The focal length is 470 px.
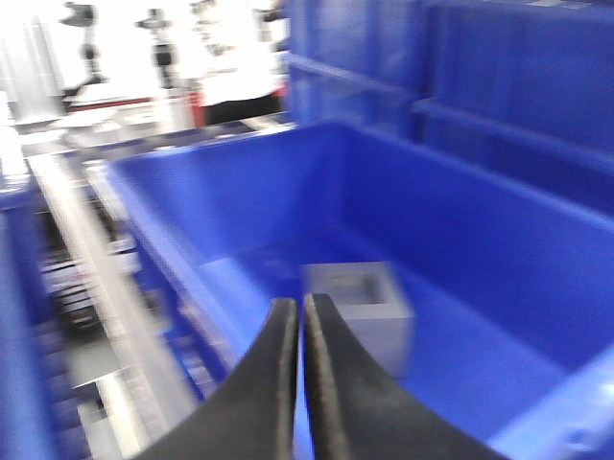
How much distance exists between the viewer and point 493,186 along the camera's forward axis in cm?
48.8

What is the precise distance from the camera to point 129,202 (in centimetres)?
44.1

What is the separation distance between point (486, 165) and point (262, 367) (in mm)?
667

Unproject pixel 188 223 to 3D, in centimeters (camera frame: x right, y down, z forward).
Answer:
(-13.5, 1.9, 59.4)

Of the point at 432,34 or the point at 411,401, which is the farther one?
the point at 432,34

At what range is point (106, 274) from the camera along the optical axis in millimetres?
584

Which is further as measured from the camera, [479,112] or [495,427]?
[479,112]

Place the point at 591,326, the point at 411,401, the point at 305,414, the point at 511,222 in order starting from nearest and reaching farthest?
the point at 411,401
the point at 305,414
the point at 591,326
the point at 511,222

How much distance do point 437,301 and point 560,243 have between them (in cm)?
16.1

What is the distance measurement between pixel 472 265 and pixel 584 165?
7.29 inches

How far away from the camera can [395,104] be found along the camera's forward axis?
0.831 meters

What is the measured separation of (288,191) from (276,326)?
1.852 ft

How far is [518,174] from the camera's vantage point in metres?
0.645

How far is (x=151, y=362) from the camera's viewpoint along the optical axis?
45.7cm

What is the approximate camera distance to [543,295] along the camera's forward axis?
1.544 ft

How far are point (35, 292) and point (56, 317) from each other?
57mm

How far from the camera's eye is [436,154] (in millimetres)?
554

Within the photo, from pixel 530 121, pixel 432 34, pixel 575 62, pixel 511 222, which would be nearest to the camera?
pixel 511 222

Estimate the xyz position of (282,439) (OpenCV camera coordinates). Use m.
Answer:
(-0.002, 0.031, 0.063)

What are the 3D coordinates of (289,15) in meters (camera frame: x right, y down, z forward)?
(-0.014, -0.418, 1.025)

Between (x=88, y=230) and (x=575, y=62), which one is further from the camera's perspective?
(x=88, y=230)

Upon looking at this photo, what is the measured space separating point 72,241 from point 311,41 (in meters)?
0.626

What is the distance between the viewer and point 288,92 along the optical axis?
1.125 metres
